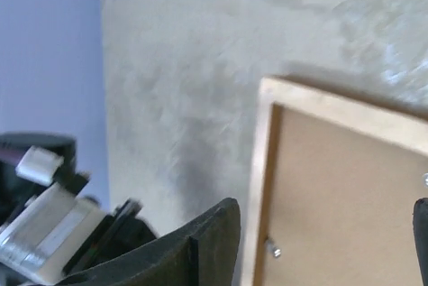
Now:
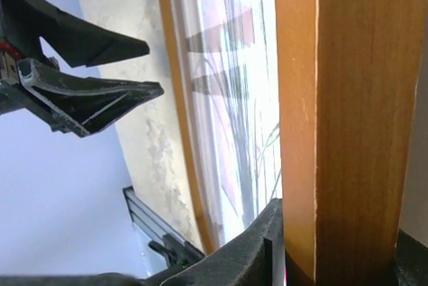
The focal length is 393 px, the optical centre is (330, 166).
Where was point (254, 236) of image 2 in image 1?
on the gripper
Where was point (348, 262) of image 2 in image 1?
moved
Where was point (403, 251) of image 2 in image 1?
on the gripper
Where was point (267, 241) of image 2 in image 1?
on the gripper
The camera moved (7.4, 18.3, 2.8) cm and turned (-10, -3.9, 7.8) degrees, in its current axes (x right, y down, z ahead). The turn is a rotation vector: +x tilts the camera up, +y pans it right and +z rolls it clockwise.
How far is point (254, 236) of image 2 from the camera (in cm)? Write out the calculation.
Match in image 1: it moves with the camera, so can't triangulate
Depth by eye ≈ 10.2 cm
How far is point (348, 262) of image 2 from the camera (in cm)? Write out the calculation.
Match in image 1: it moved, so can't triangulate
Depth by eye ≈ 8.8 cm
